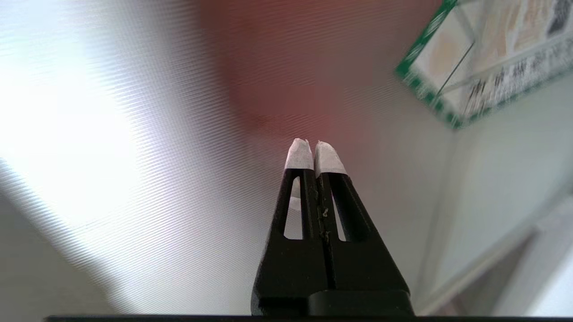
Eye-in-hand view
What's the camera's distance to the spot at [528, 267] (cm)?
It's about 54.2 cm away.
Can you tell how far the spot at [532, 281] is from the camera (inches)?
Roughly 22.0 in.
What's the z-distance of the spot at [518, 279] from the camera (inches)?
The camera is 22.4 in from the spot at [518, 279].
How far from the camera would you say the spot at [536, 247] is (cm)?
Maybe 51.9 cm.
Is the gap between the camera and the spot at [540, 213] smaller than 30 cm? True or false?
false
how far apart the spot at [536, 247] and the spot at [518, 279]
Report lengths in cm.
Best guess: 9.4 cm.
